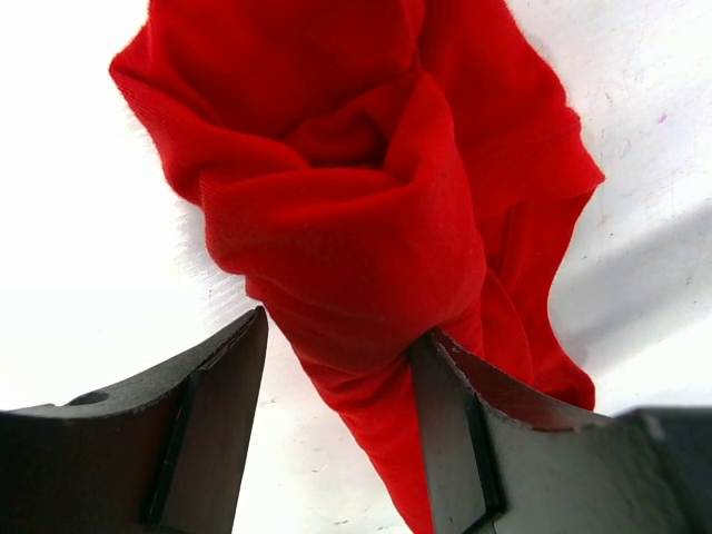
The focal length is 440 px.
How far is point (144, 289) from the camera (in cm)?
14.8
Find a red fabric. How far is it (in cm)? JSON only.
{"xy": [384, 164], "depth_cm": 11.9}
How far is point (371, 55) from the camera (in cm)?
10.7
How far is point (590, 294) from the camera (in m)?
0.203
